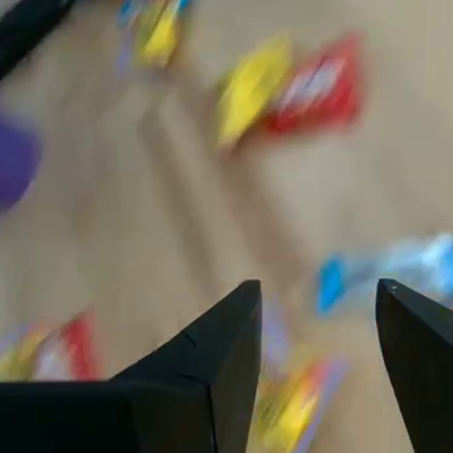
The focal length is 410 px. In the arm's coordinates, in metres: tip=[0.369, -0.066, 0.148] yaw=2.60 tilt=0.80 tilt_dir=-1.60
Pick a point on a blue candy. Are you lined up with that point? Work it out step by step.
Blue candy: pixel (404, 269)
Spot straight below the gripper: (423, 331)
Error right in the picture ≈ -0.004 m
Error up in the picture ≈ 0.034 m
Picture right, in the arm's axes = (cos(yaw), sin(yaw)) = (cos(2.60), sin(2.60)) = (-0.857, 0.516)
Picture up, in the arm's axes = (-sin(yaw), cos(yaw)) = (-0.516, -0.857)
Move = error right · picture right + error up · picture up = -0.004 · (-0.857, 0.516) + 0.034 · (-0.516, -0.857) = (-0.014, -0.031) m
Goal = tip + move = (0.369, -0.066) + (-0.014, -0.031) = (0.355, -0.097) m
Length of the move = √((-0.014)² + (-0.031)²) = 0.034 m
Lined up (within 0.02 m)? 0.034 ≥ 0.02, so no
